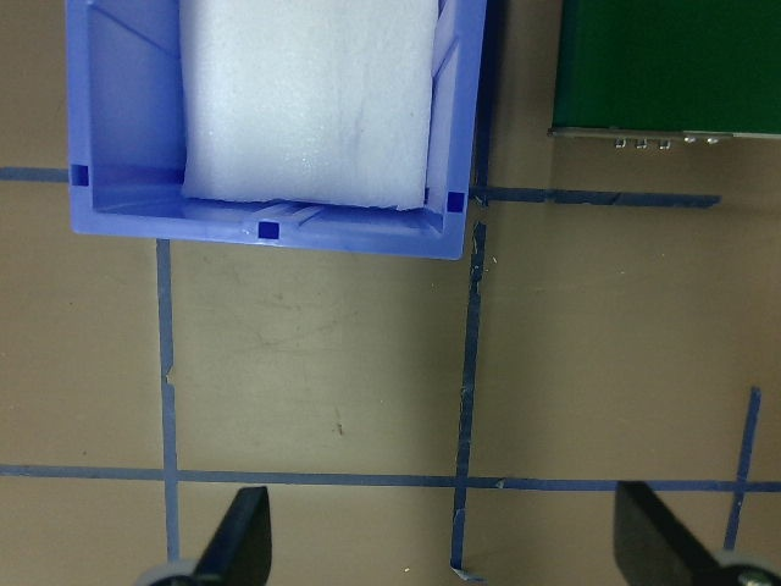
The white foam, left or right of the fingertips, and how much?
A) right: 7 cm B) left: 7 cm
B) left: 7 cm
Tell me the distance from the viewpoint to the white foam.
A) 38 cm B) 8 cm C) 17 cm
A) 38 cm
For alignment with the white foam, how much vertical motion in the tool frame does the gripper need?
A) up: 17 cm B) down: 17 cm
A) up: 17 cm
